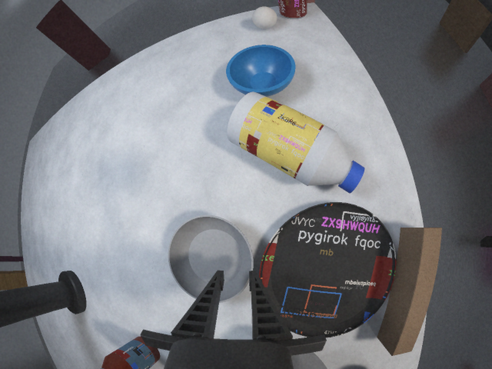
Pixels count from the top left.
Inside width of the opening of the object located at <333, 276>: 15.5 cm
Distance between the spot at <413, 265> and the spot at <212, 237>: 22.3 cm
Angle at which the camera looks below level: 75°
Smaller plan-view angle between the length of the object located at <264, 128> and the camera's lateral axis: 33°
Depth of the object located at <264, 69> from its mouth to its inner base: 3.1 cm
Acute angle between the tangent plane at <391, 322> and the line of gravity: 0°
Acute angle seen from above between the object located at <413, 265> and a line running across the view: 83°
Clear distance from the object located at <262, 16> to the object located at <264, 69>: 7.8 cm
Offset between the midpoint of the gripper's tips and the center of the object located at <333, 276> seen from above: 9.6 cm
